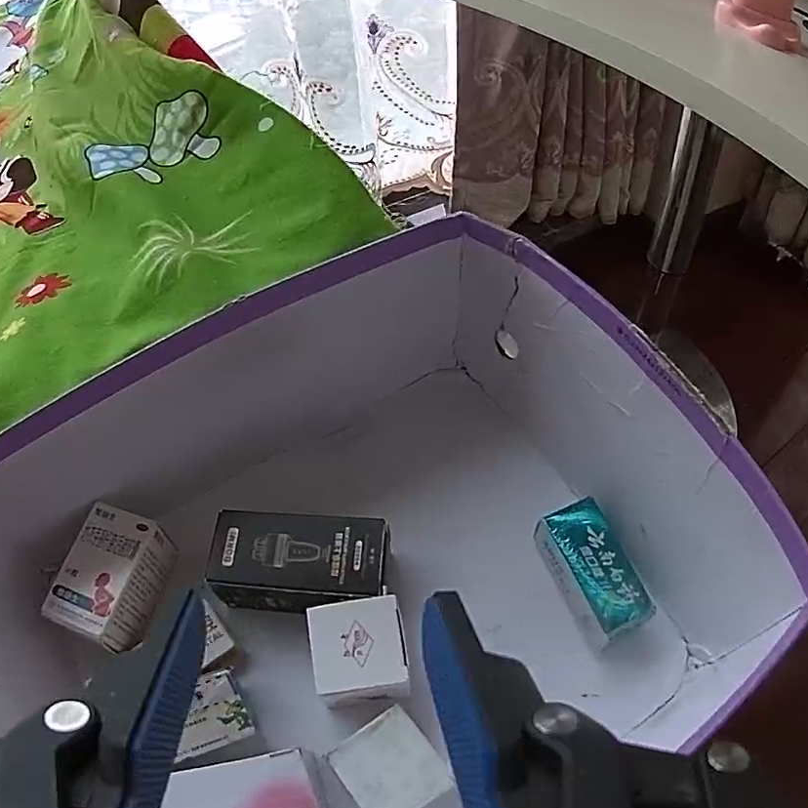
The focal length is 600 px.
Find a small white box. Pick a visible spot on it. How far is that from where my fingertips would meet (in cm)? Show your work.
Where the fingertips would meet: pixel (321, 611), depth ≈ 12.9 cm
Small white box: pixel (355, 646), depth ≈ 24.4 cm
Forward = object depth - fingertip depth = 24.4 - 12.9 = 11.5 cm
Right of the fingertips ≈ 1.6 cm
Down from the fingertips ≈ 4.8 cm
Distance = √(forward² + right² + down²) = √(11.5² + 1.6² + 4.8²) = 12.6 cm
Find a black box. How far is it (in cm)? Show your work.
Position in the image: (301, 558)
Edges: (209, 557), (386, 566)
Size in pixels = √((386 - 209)² + (566 - 557)²) = 177 px
True size ≈ 8.3 cm
Depth = focal length · true size / size in pixels = 600 · 8.3 / 177 = 28.1 cm
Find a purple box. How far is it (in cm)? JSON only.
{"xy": [677, 386], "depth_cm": 20.6}
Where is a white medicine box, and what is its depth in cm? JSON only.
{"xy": [107, 577], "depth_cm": 27.8}
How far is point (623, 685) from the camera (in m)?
0.248
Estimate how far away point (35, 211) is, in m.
0.374
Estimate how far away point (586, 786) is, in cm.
6.1
